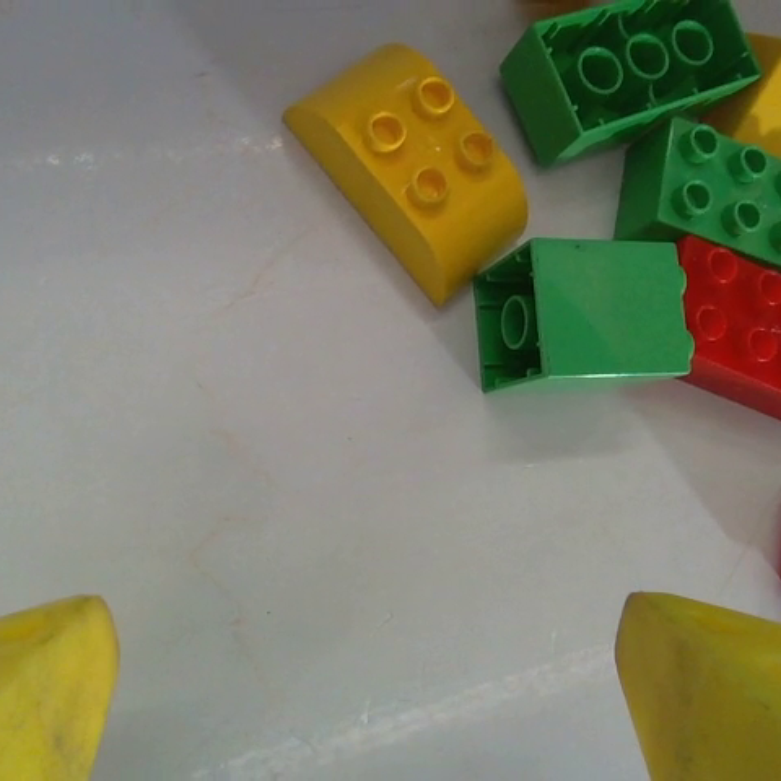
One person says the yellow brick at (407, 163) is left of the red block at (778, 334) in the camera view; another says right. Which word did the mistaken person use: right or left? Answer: right
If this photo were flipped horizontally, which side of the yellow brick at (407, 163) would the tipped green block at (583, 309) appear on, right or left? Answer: left
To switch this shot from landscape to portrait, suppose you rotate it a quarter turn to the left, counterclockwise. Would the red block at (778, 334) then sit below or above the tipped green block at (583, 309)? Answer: above
